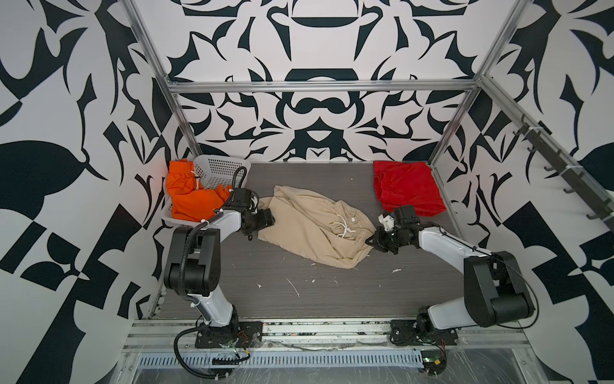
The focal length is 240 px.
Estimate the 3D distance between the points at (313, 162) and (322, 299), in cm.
67.2
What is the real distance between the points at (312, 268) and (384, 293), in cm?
26.8
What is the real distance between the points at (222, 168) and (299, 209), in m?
0.427
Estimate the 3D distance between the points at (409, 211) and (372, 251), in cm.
21.3
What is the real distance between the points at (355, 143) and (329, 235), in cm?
51.1
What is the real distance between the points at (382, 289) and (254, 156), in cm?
85.6
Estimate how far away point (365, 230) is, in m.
0.916
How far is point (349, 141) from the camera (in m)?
1.198
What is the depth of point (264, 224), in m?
0.873
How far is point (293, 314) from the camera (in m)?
0.805
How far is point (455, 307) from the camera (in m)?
0.557
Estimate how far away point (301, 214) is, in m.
0.996
